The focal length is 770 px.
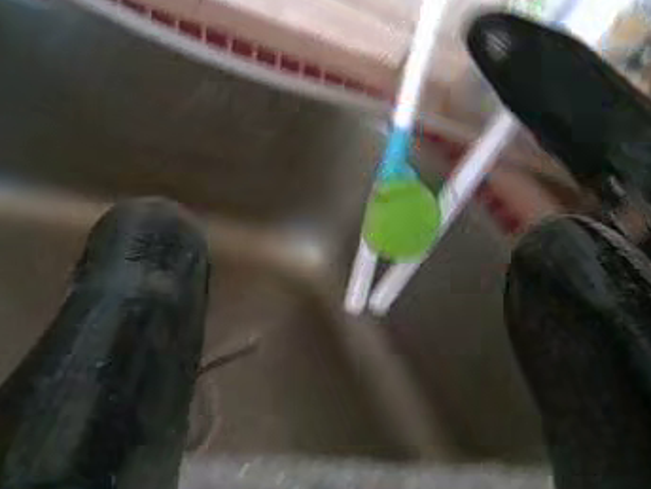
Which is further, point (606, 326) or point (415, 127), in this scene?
point (415, 127)

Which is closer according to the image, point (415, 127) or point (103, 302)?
point (103, 302)

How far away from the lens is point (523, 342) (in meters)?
0.098

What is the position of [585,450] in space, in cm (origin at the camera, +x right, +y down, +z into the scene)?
(2.8, 2.2, 8.3)

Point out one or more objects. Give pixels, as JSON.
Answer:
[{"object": "small green disc", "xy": [400, 218]}]

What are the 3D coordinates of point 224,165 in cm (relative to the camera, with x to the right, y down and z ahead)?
(-7.1, -5.5, 52.9)

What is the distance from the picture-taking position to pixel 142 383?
7.0 centimetres

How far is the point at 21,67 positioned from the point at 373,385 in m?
0.305

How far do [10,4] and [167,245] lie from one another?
0.367 meters

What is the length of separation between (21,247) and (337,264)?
231 millimetres

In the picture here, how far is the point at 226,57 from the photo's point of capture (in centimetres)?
47.1

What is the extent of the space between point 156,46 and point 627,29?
38.7cm

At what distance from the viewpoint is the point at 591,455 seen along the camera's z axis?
0.082m

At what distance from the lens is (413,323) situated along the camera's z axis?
0.542 metres

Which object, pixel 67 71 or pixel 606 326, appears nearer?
pixel 606 326

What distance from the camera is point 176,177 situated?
0.519 m

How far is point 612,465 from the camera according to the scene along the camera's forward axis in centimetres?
7.8

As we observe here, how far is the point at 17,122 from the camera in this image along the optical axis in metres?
0.442
